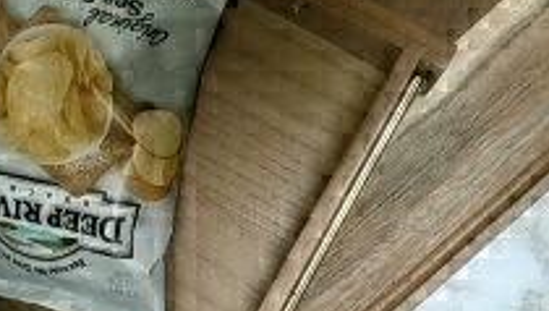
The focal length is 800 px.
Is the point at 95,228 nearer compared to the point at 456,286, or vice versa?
the point at 95,228

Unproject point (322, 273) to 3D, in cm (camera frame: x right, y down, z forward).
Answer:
(2.6, 6.3, 44.0)

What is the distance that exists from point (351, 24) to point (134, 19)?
109 millimetres

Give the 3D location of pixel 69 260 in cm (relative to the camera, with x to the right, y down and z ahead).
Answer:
(-10.1, 5.1, 40.4)

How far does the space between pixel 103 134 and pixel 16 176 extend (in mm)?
50

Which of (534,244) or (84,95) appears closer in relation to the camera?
(84,95)

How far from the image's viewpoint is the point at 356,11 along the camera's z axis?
0.343 metres

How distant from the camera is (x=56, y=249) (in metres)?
0.404

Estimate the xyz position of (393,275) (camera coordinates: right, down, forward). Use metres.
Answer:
(0.064, 0.064, 0.435)

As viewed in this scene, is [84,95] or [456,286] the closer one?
[84,95]

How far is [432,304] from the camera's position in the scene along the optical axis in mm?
448

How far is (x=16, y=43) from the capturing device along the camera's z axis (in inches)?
15.74

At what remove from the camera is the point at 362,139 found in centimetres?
35.0

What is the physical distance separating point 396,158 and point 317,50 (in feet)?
0.237

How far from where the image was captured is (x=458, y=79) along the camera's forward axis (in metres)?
0.435

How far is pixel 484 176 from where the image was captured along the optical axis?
433mm

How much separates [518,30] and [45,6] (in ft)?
0.816

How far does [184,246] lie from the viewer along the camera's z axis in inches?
16.90

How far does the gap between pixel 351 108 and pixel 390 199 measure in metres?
0.055

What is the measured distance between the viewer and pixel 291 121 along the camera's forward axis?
0.427 meters

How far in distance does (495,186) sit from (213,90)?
0.523 ft
